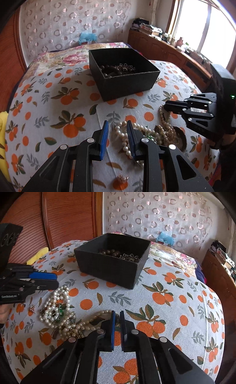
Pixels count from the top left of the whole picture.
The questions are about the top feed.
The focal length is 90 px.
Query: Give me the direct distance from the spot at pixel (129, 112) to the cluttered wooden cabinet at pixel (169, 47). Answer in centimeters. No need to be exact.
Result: about 144 centimeters
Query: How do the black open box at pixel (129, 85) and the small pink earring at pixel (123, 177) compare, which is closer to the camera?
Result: the small pink earring
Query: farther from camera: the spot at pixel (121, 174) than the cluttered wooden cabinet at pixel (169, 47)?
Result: no
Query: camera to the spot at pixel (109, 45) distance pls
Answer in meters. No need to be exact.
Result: about 1.14 meters
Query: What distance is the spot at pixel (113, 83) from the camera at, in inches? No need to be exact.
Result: about 6 inches
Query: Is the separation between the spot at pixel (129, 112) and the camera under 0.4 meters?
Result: yes
